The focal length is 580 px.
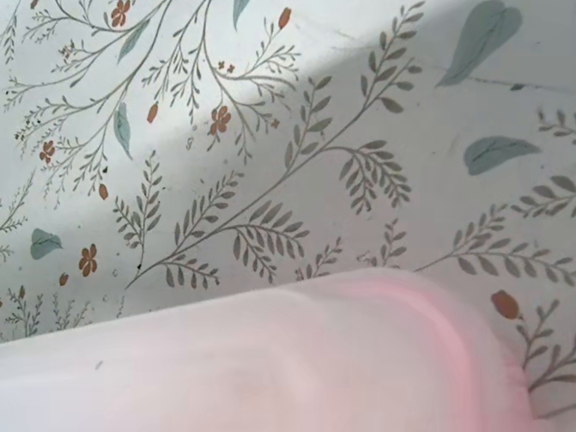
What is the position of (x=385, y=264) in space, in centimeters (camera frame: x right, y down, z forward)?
(3.5, 1.8, 21.9)

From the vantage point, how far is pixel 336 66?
9.76 inches

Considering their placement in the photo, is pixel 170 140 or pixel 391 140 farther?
pixel 170 140

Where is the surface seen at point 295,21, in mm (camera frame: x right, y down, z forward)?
(2, -78, 264)

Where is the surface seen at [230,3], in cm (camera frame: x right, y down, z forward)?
(-2.9, -9.3, 28.8)

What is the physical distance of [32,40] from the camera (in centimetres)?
38.3

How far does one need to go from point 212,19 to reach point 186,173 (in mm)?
72

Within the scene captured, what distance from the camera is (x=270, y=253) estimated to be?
0.811 feet

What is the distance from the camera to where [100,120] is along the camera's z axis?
32.8cm

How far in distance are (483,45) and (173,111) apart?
15.0 centimetres

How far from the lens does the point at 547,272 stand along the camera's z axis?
18.9 centimetres

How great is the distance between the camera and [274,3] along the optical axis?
0.273 m

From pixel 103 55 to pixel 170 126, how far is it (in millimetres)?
76

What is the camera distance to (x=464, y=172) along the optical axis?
0.687 feet

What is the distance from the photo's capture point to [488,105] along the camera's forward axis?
0.210 meters

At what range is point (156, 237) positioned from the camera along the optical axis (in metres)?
0.288

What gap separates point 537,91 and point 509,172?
0.026 meters

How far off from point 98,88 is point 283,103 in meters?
0.133

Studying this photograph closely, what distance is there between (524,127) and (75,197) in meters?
0.238
